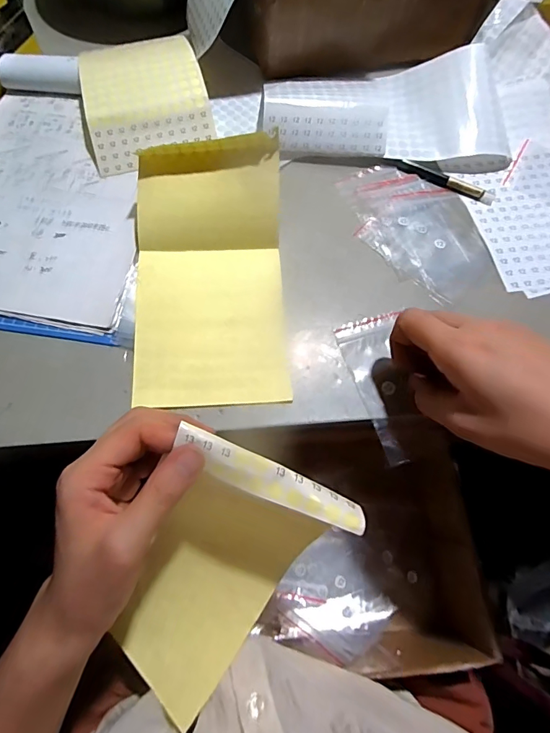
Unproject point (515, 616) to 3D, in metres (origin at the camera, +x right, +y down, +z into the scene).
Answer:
(0.324, 0.328, 0.689)

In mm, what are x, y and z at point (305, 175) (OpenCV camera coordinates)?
(30, -195, 400)

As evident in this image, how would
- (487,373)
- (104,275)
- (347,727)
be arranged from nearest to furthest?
(487,373) < (347,727) < (104,275)

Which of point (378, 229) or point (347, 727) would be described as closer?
point (347, 727)

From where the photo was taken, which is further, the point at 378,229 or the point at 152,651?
the point at 378,229

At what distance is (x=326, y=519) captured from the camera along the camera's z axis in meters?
0.27

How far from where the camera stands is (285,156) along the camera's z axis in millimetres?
405

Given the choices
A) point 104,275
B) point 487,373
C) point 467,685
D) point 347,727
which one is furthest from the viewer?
point 467,685

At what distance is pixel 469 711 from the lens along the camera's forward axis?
16.60 inches

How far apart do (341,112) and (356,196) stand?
0.09 m

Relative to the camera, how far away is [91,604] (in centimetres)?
24.3

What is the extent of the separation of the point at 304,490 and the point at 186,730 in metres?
0.19

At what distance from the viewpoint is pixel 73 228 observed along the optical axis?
1.188 feet

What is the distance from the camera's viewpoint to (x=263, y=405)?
1.105 ft

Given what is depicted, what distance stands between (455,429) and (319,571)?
0.22 meters

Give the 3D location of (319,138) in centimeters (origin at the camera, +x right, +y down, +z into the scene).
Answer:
(4.5, -23.3, 39.6)

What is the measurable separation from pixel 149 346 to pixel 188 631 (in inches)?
8.37

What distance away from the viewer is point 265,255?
365mm

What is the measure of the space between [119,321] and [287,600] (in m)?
0.29

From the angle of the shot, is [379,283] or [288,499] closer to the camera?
[288,499]

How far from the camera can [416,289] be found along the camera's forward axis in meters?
0.38

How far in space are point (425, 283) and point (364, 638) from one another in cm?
31.0

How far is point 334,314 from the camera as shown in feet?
1.19
